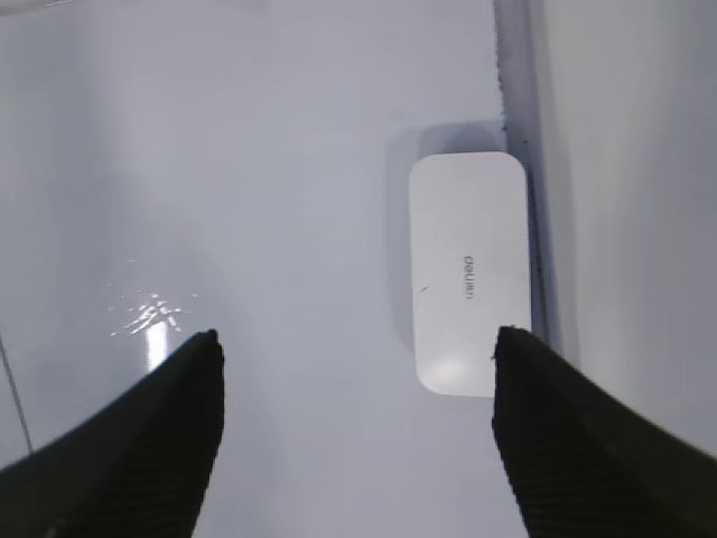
Q1. Estimate how far from the lens pixel x=495, y=244 is. (in cm)
A1. That's 31 centimeters.

Q2. Estimate how far from the lens pixel x=459, y=213 is. (in cm)
A2. That's 31 centimeters.

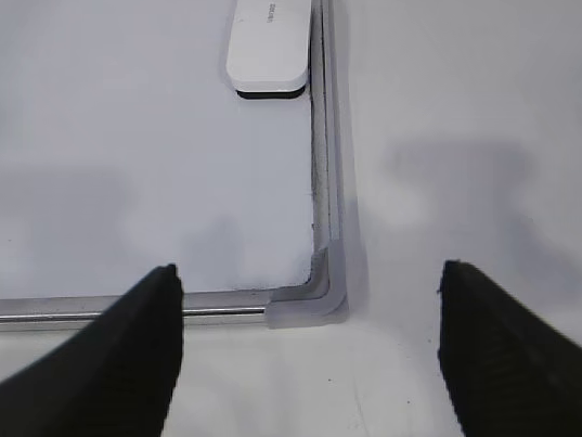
Q3. Estimate how far from the lens pixel x=471, y=286 is. (in cm)
A3. That's 10 centimeters.

Q4. Estimate how far from the lens pixel x=30, y=247 is. (in cm)
A4. That's 35 centimeters.

